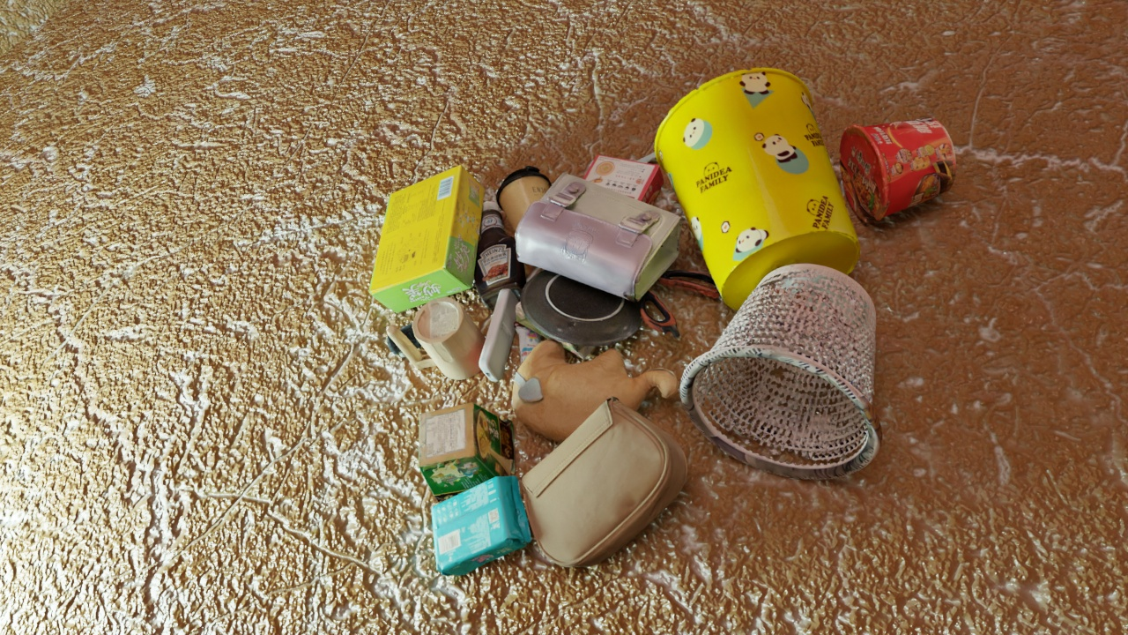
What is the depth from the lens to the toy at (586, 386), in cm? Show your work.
Edges: (515, 375), (676, 395)
Physical size parallel to the image plane ~ 21.5 cm
Size in pixels = sqrt((676 - 515)**2 + (395 - 375)**2) = 162 px
Focal length ~ 810 px
Depth = focal length * physical size / size in pixels = 810 * 21.5 / 162 = 107.5 cm
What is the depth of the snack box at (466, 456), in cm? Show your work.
Edges: (418, 450), (514, 450)
Physical size parallel to the image plane ~ 12.7 cm
Size in pixels = 514 - 418 = 96 px
Depth = focal length * physical size / size in pixels = 810 * 12.7 / 96 = 107.2 cm
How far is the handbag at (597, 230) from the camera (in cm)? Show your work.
Edges: (526, 211), (673, 262)
Physical size parallel to the image plane ~ 22.1 cm
Size in pixels = sqrt((673 - 526)**2 + (262 - 211)**2) = 156 px
Depth = focal length * physical size / size in pixels = 810 * 22.1 / 156 = 114.8 cm
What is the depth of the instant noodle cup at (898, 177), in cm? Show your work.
Edges: (841, 170), (955, 170)
Physical size parallel to the image plane ~ 15.6 cm
Size in pixels = 955 - 841 = 114 px
Depth = focal length * physical size / size in pixels = 810 * 15.6 / 114 = 110.8 cm
